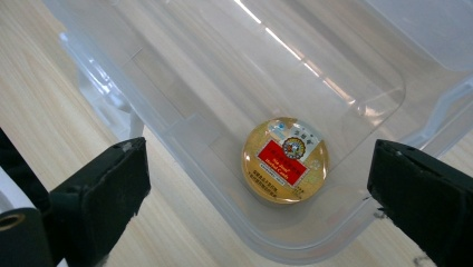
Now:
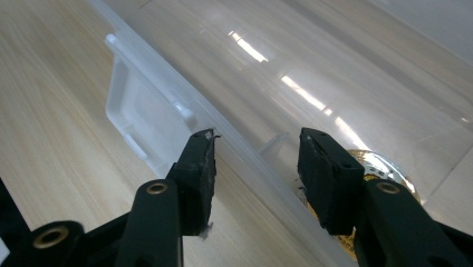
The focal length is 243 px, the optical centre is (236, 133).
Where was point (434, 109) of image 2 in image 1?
[367, 81]
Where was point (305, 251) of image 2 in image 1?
[244, 195]
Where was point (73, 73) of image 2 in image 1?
[54, 44]
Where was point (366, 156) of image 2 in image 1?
[296, 124]
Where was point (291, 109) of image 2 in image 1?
[243, 79]
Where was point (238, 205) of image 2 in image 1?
[195, 159]
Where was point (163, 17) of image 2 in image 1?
out of view
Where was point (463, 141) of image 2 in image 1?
[385, 110]
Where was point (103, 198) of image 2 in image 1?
[89, 153]
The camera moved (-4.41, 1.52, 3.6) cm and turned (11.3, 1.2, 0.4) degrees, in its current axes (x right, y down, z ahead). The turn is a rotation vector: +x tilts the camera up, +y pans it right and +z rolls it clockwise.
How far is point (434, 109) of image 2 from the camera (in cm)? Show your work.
Match in image 1: (367, 81)
Lens distortion: small
Without the rotation = (367, 81) rotated by (-11.3, -1.2, -0.4) degrees = (357, 129)
Disparity in x = 357 − 434 = -77 px
Pixels from centre = 357 − 236 = 121 px
Depth = (focal length × move right − pixels from centre × move ahead) ÷ disparity = (243 × (-4.41) − 121 × 3.6) ÷ (-77) = (-1071.63 − 435.6) ÷ (-77) = -1507.23 ÷ (-77) = 19.6 cm
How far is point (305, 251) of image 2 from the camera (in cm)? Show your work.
Match in image 1: (244, 195)
Lens distortion: small
Without the rotation = (244, 195) rotated by (-11.3, -1.2, -0.4) degrees = (240, 249)
Disparity in x = 240 − 305 = -65 px
Pixels from centre = 240 − 236 = 4 px
Depth = (focal length × move right − pixels from centre × move ahead) ÷ disparity = (243 × (-4.41) − 4 × 3.6) ÷ (-65) = (-1071.63 − 14.4) ÷ (-65) = -1086.03 ÷ (-65) = 16.7 cm
